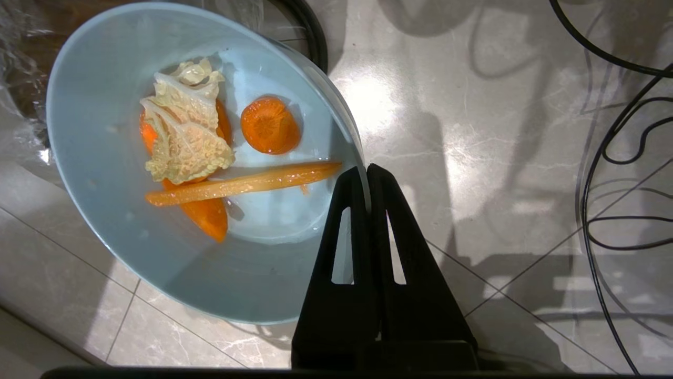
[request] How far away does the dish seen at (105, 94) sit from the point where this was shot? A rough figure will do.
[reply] 13 centimeters
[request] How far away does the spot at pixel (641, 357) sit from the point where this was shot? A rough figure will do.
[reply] 60 centimeters
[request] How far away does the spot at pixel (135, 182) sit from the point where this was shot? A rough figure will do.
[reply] 15 centimeters
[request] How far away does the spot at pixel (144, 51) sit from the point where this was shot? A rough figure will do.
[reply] 12 centimeters
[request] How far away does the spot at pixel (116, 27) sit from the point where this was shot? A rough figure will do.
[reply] 11 centimeters
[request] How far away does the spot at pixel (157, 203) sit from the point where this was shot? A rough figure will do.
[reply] 15 centimeters
